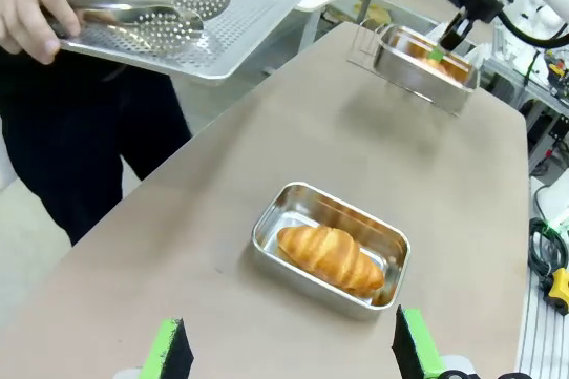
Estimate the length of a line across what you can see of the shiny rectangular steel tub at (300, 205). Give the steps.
True span ≈ 12.6 cm
Opposite edges: (308, 294), (353, 207)
Apparent span = √((353 − 308)² + (294 − 207)²) = 98 px
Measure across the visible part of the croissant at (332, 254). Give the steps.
True span ≈ 14.4 cm
Opposite edges: (283, 228), (383, 282)
Apparent span = √((383 − 283)² + (282 − 228)²) = 114 px
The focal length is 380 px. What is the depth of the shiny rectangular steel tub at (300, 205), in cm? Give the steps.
Distance from the camera = focal length × true span / apparent span = 380 × 12.6 / 98 = 48.9 cm
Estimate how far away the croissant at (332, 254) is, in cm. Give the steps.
Distance from the camera = focal length × true span / apparent span = 380 × 14.4 / 114 = 48.0 cm
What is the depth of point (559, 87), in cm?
157.9
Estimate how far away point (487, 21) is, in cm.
51.7
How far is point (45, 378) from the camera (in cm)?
32.7
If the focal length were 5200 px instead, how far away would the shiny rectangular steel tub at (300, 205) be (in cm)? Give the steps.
Distance from the camera = focal length × true span / apparent span = 5200 × 12.6 / 98 = 668.6 cm
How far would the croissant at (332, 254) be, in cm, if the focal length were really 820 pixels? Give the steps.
Distance from the camera = focal length × true span / apparent span = 820 × 14.4 / 114 = 103.6 cm
